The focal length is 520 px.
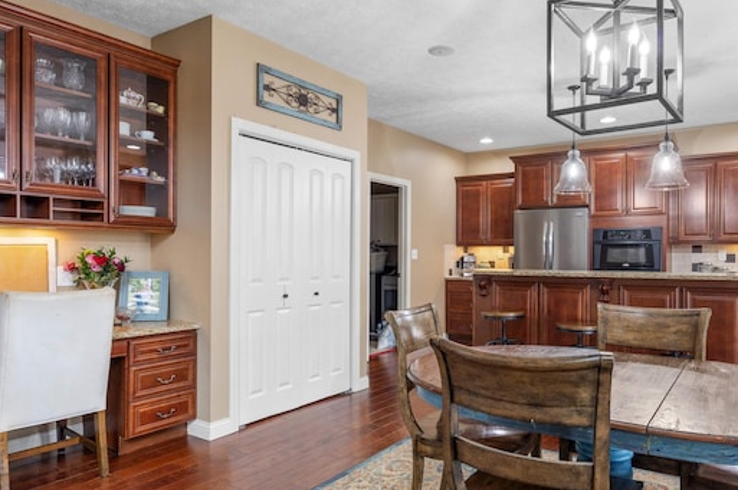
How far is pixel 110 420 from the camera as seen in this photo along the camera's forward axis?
315cm

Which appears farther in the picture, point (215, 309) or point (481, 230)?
point (481, 230)

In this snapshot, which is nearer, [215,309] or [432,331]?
[432,331]

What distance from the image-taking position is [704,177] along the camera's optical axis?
5498 mm

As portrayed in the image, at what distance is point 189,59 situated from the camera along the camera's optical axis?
3508 millimetres

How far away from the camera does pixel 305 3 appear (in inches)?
124

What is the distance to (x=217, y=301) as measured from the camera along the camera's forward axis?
11.0 ft

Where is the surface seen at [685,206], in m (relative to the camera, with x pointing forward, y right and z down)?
(5.60, 3.57, -0.44)

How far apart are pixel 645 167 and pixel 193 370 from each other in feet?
17.2

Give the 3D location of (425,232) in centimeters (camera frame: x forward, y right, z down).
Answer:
(663, 73, -17)

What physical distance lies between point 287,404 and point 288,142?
6.31 feet

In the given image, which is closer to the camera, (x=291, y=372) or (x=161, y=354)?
(x=161, y=354)

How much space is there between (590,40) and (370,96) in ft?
10.0

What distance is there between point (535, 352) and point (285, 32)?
2.65 metres

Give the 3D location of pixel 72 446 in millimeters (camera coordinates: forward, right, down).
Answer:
(3162, -1758, 1201)

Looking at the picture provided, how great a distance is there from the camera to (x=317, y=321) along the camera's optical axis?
4.10 meters

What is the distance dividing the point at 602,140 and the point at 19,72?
6188 millimetres

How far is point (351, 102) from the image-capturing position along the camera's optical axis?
441cm

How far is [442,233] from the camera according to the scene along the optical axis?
7017 mm

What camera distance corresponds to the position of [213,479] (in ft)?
8.90

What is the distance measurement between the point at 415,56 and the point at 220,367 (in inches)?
103

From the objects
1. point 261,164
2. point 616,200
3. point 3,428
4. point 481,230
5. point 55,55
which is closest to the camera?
point 3,428

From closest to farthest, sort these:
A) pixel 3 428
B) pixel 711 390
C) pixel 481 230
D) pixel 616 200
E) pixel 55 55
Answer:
1. pixel 711 390
2. pixel 3 428
3. pixel 55 55
4. pixel 616 200
5. pixel 481 230
